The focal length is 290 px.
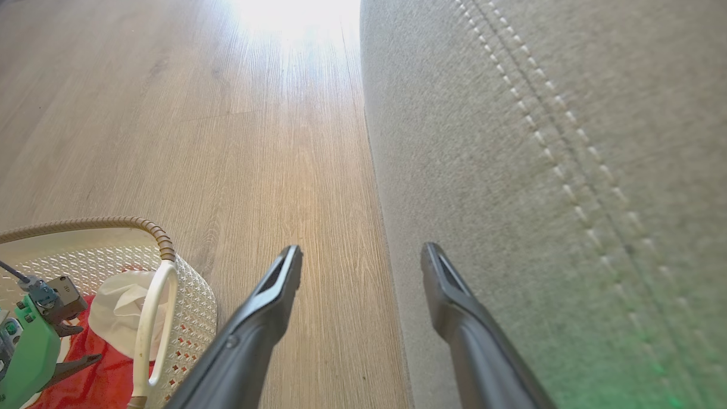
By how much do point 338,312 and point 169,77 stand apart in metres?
0.759

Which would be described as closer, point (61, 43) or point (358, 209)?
point (358, 209)

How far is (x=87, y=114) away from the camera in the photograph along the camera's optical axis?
714 millimetres

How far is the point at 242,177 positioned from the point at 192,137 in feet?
0.599

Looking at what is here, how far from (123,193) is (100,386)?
0.350m

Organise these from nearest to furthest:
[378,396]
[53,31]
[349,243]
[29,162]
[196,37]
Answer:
1. [378,396]
2. [349,243]
3. [29,162]
4. [196,37]
5. [53,31]

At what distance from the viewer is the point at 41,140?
676 mm

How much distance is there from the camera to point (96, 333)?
363mm

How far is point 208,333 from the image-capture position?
34.2 cm

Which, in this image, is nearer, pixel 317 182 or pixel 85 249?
pixel 85 249

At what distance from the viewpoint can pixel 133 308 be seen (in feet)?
1.200

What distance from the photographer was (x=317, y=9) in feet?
2.933

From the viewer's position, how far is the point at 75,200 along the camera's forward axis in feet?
1.832

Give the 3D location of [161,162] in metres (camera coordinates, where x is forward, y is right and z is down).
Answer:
(0.590, -0.405, -0.084)

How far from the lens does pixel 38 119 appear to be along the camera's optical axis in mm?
724

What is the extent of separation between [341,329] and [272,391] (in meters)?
0.106

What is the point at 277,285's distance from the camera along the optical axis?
0.091 m

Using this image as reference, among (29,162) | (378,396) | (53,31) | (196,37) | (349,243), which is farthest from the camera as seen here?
(53,31)

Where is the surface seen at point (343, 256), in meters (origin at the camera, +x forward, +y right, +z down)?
(0.441, -0.030, 0.079)

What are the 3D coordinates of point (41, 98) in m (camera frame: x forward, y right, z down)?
(0.779, -0.893, -0.296)

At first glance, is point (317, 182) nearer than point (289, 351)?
No

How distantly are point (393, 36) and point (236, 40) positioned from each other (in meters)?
0.801
